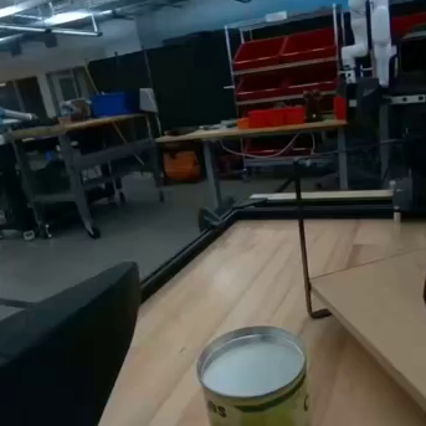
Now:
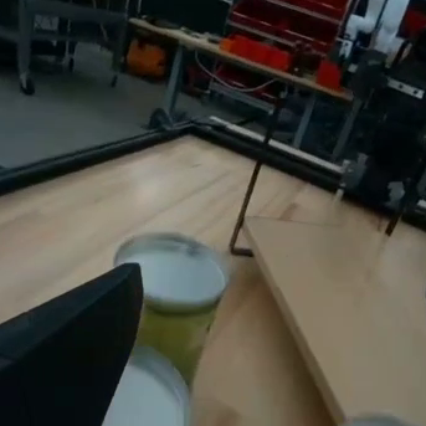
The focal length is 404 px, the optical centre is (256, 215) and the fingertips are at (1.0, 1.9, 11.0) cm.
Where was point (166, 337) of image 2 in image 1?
out of view
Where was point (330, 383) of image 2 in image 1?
out of view
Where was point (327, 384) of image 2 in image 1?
out of view
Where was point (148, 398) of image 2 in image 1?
out of view
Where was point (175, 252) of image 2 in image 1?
[249, 344]
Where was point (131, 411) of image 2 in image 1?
out of view
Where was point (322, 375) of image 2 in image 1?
out of view
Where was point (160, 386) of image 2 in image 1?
out of view
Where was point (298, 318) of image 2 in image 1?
[396, 361]
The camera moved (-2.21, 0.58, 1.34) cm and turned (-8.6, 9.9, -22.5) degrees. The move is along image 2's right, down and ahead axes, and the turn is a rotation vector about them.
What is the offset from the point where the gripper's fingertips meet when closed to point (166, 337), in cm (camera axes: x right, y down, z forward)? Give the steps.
In image 1: out of view, so can't triangulate
Estimated depth: about 21.1 cm
Right of the camera = (x - centre x) * depth / focal length = (166 - 256) * 21.1 / 404 = -4.7 cm
Down from the camera = (y - centre y) * depth / focal length = (337 - 215) * 21.1 / 404 = 6.4 cm
Offset = (right, down, depth) - fingertips = (-4.7, 6.4, 21.1) - (1.0, 1.9, 11.0) = (-5.7, 4.5, 10.1) cm
Would the fingertips close on that exact spot? no
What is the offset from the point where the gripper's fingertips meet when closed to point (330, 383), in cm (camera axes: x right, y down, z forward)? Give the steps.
In image 1: out of view, so can't triangulate
Estimated depth: about 26.8 cm
Right of the camera = (x - centre x) * depth / focal length = (330 - 256) * 26.8 / 404 = 4.9 cm
Down from the camera = (y - centre y) * depth / focal length = (383 - 215) * 26.8 / 404 = 11.1 cm
Offset = (right, down, depth) - fingertips = (4.9, 11.1, 26.8) - (1.0, 1.9, 11.0) = (3.9, 9.2, 15.8) cm
Would the fingertips close on that exact spot? no
